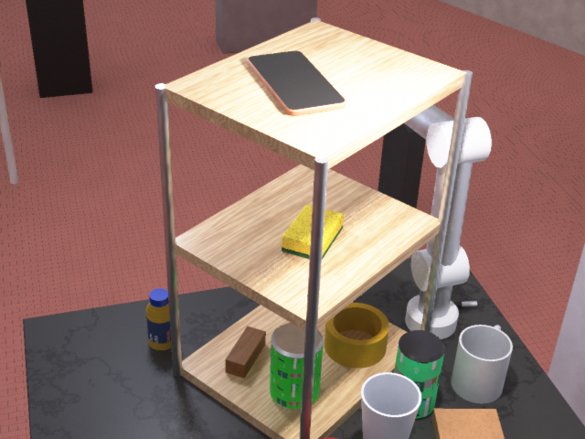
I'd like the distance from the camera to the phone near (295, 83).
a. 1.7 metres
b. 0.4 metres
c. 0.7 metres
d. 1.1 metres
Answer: d
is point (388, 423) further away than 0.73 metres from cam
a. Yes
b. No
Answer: a
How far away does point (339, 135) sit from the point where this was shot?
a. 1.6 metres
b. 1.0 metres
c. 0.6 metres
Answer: b
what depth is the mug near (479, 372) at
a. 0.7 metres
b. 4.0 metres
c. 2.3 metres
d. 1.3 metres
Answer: d
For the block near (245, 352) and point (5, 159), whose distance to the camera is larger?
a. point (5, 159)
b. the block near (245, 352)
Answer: a
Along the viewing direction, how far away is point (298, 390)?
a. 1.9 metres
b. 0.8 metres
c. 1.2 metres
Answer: c
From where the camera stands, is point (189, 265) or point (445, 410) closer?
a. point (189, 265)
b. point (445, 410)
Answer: b
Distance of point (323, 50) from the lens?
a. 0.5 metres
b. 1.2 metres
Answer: b
